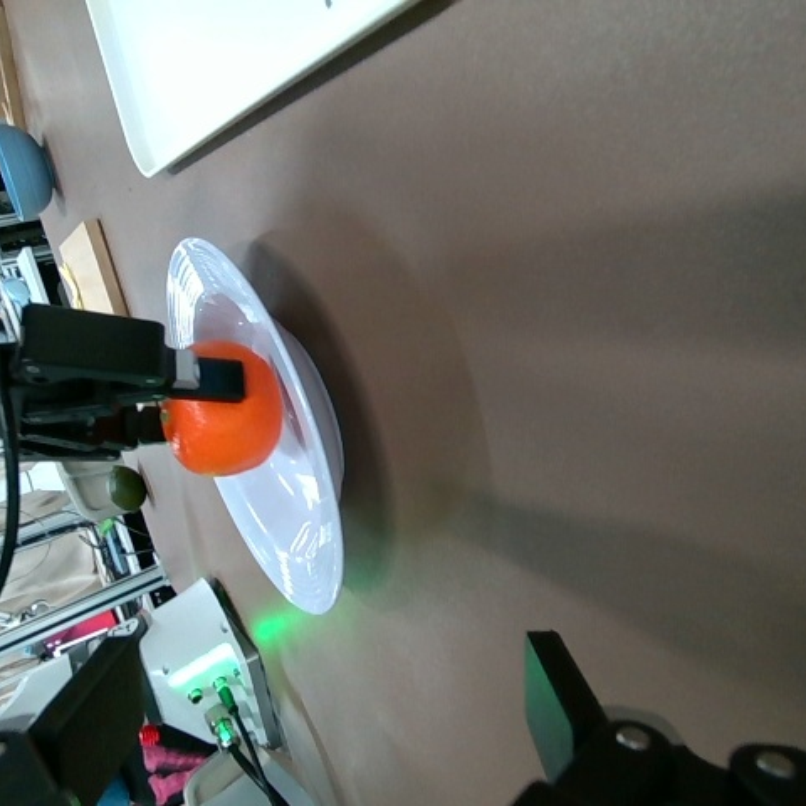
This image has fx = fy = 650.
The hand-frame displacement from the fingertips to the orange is 70 millimeters left, 24 millimeters up and 169 millimeters forward.
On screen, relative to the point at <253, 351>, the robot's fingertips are lower.
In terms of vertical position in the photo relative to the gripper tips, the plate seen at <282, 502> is further up.
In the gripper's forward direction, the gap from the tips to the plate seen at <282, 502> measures 243 millimeters.
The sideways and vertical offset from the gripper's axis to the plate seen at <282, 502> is 47 millimeters left and 30 millimeters down.
